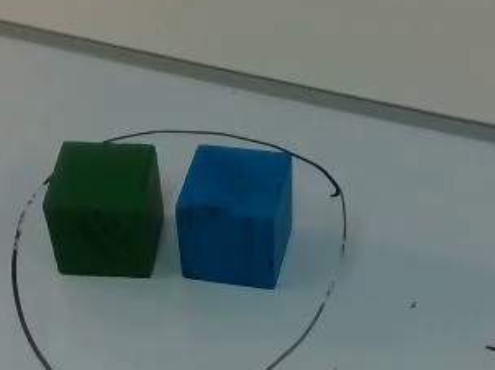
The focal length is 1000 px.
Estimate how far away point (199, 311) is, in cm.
49.5
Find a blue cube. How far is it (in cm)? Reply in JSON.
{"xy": [236, 215], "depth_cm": 46.8}
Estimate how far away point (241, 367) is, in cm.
47.1
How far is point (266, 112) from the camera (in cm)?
60.5
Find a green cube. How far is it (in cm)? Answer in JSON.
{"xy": [105, 208], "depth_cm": 47.4}
